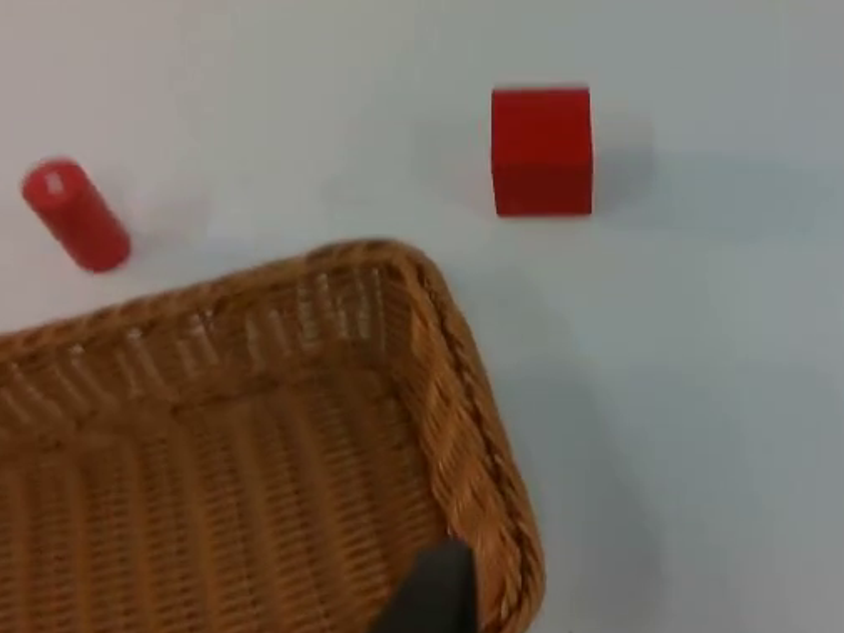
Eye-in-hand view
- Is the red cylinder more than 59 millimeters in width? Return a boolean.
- false
